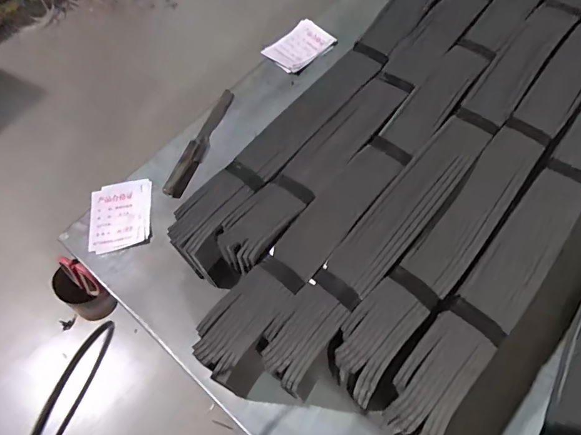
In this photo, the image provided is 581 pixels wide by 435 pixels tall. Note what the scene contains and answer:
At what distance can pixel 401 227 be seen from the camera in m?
0.463

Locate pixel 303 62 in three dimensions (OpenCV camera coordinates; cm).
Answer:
(2.4, -29.0, 76.3)

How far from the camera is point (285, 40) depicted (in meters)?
0.786

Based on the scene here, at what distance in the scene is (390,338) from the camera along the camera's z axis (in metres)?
0.415

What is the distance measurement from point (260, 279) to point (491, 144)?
0.335m

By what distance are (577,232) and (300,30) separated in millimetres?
573

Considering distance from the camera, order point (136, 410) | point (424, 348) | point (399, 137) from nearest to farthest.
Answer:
point (424, 348) < point (399, 137) < point (136, 410)

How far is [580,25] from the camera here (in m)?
0.618

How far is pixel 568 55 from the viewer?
23.29 inches

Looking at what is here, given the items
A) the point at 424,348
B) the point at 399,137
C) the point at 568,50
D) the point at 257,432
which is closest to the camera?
the point at 424,348

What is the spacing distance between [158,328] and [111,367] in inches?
38.43

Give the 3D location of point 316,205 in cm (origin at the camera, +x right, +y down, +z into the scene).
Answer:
(3.0, -1.5, 48.6)

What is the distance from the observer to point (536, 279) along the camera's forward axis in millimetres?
438

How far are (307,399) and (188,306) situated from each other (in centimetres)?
20.0

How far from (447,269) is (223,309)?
0.243m

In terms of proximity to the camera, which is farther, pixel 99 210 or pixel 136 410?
pixel 136 410

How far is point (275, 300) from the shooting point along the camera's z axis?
42.9cm

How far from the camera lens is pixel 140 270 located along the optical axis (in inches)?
22.47

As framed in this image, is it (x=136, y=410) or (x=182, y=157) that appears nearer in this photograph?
(x=182, y=157)

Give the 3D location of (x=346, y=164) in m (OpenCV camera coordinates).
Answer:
(0.068, -0.066, 0.511)

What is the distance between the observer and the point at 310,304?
1.407 ft

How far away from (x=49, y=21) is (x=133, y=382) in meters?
2.067

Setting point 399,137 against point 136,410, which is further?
point 136,410
